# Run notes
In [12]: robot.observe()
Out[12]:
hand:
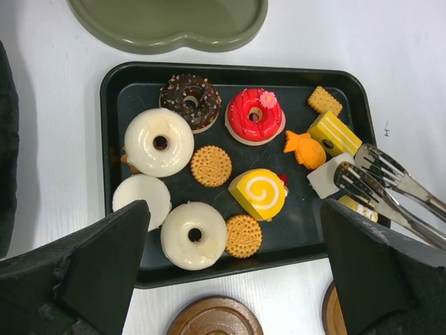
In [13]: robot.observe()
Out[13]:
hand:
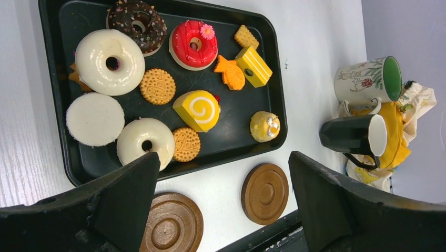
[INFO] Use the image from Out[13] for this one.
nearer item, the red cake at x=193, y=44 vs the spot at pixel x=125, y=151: spot at pixel x=125, y=151
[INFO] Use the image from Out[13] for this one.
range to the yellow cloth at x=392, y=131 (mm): 500
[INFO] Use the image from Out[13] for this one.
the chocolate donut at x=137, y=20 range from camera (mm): 281
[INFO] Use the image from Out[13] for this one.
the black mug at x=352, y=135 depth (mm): 451
